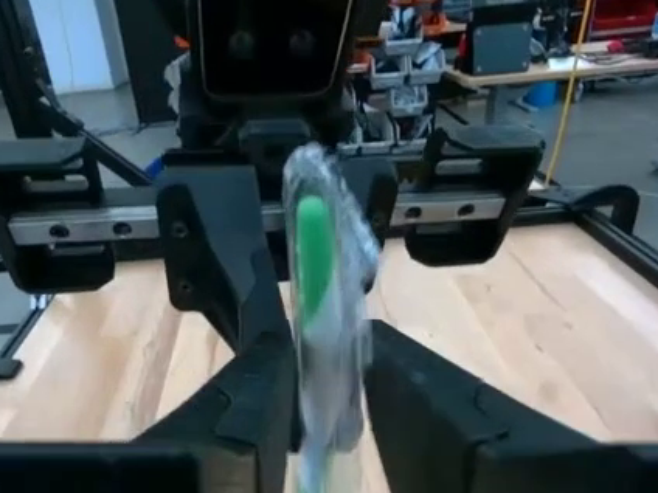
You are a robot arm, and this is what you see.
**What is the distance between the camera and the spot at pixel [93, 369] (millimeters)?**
about 495 millimeters

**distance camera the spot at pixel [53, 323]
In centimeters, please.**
about 57.0 centimeters

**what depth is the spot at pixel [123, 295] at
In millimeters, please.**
about 621 millimeters

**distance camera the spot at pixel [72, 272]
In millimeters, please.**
about 174 millimeters

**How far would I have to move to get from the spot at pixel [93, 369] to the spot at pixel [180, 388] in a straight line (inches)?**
about 4.2 inches

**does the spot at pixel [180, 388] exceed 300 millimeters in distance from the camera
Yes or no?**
yes

